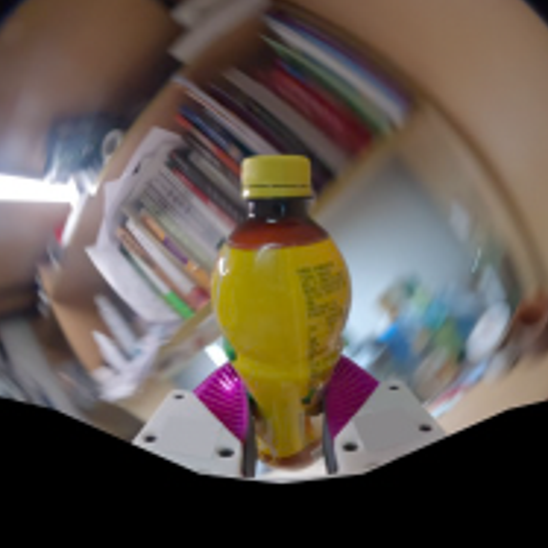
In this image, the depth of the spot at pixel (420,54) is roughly 191 millimetres.
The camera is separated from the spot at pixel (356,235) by 692 millimetres.
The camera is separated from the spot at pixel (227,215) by 419 millimetres.
